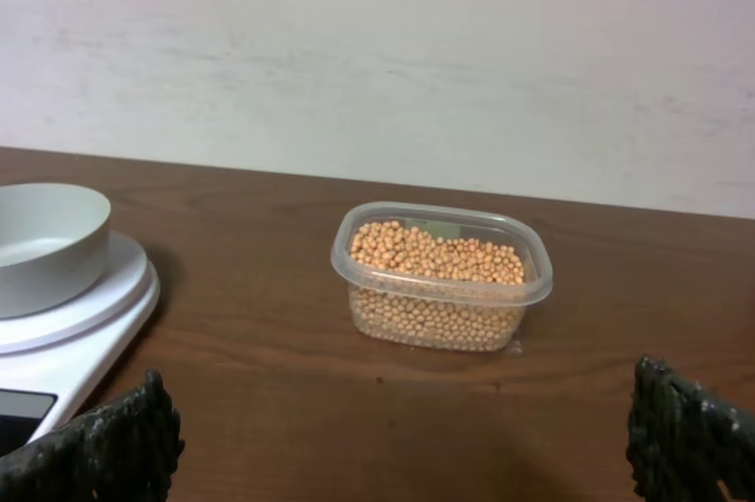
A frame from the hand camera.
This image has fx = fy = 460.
Input: For the bowl near (24, 231), what's the left/right correction for the gripper? Tell me briefly.
Output: My estimate is 27.8 centimetres left.
Input: to reach the white scale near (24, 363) do the jaws go right?
Output: Nope.
Input: How much reach is still needed along the approach axis to get level with the white scale? Tell me briefly.
Output: That'd be 15.0 centimetres.
